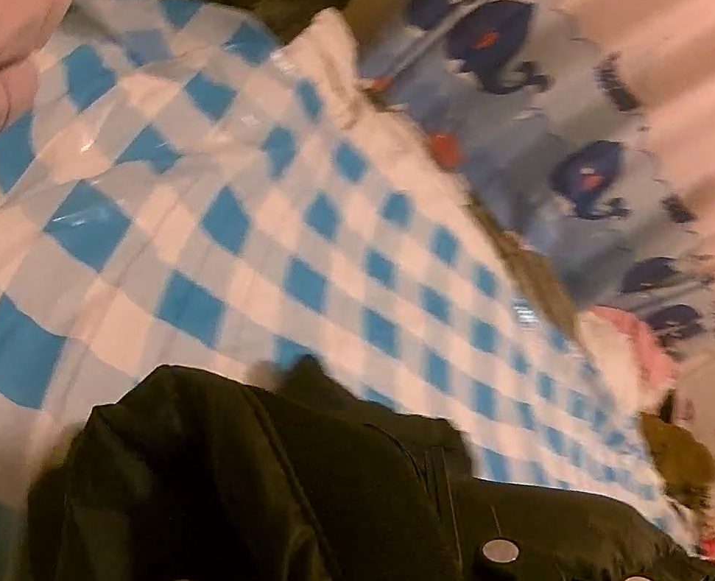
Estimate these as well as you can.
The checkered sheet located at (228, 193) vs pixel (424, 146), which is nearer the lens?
The closer one is the checkered sheet located at (228, 193).

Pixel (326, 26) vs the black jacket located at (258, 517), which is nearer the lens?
The closer one is the black jacket located at (258, 517).

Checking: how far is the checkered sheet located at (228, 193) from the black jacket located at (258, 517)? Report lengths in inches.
Looks like 16.3 in.

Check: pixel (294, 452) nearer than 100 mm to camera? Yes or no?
yes

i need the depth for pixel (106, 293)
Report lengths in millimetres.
I'd estimate 305 mm.

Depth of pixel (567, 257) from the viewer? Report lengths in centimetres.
Roughly 118.4 cm.

